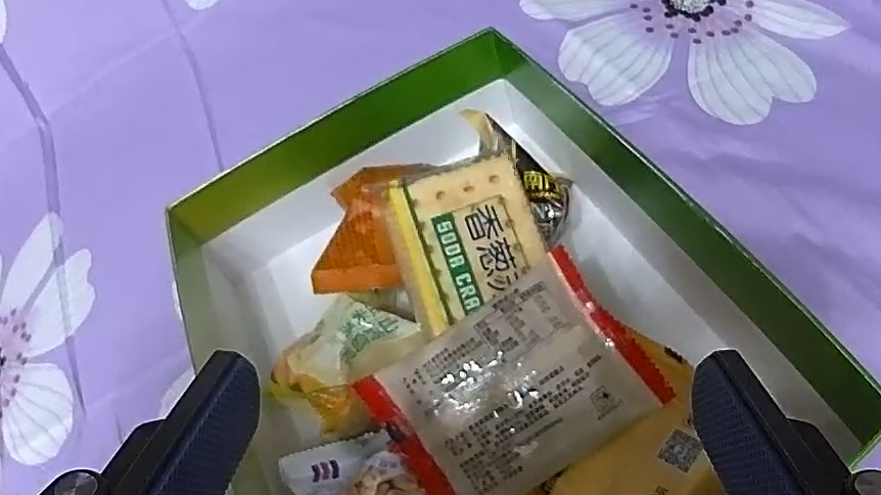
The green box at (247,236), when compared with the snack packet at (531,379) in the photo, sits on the left.
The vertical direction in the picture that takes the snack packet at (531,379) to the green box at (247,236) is up.
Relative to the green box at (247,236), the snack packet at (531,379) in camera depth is closer.
